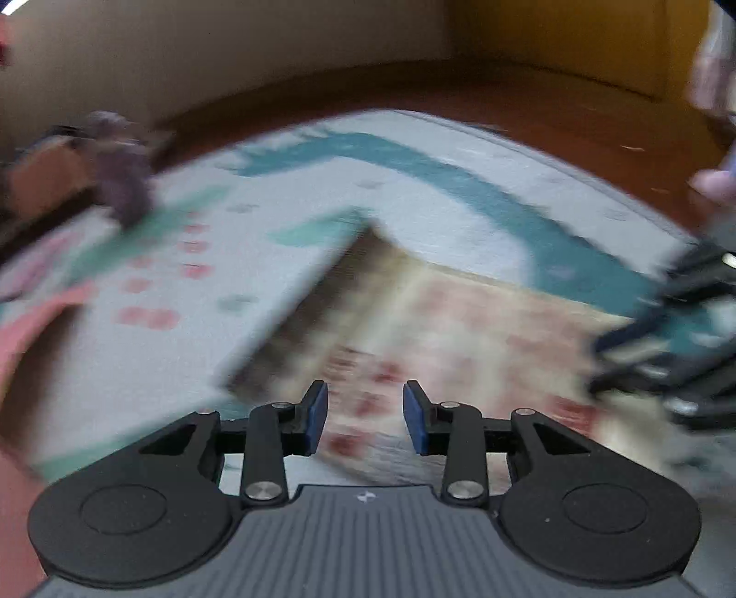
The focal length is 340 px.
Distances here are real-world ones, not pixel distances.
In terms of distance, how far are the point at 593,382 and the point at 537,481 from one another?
0.134m

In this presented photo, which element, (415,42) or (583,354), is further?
(415,42)

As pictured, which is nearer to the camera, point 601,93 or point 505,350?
point 505,350

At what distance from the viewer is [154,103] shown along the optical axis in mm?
965

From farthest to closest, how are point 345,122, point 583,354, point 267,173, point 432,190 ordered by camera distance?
point 345,122
point 267,173
point 432,190
point 583,354

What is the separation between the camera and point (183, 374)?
8.30 inches

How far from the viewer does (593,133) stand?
0.507m

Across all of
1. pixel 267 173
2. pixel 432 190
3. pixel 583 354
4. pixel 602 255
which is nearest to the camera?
pixel 583 354

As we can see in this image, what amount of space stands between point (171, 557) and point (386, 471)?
125 millimetres

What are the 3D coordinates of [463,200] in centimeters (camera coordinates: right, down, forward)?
(9.5, -11.3, 32.9)

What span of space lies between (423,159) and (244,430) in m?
0.420

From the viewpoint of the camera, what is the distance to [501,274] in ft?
0.794

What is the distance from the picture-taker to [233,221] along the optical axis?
0.366 meters

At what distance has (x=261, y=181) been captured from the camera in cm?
44.6

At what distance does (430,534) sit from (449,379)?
0.137 metres

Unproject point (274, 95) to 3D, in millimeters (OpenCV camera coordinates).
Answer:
(-379, -863, 1147)

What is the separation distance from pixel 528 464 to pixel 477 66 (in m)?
1.494

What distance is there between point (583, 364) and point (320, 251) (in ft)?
0.728

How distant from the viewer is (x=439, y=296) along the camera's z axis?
233 mm

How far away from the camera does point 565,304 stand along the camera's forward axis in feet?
0.694

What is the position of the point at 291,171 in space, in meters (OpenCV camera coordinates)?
(-0.111, -0.200, 0.457)

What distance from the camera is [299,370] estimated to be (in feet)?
0.646

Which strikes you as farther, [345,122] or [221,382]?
[345,122]
